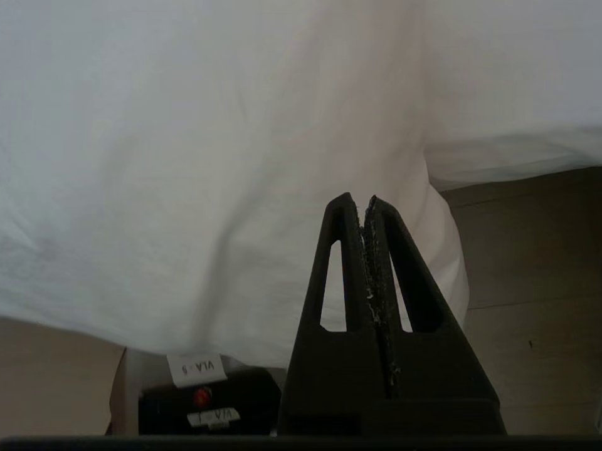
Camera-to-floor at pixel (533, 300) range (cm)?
69.8
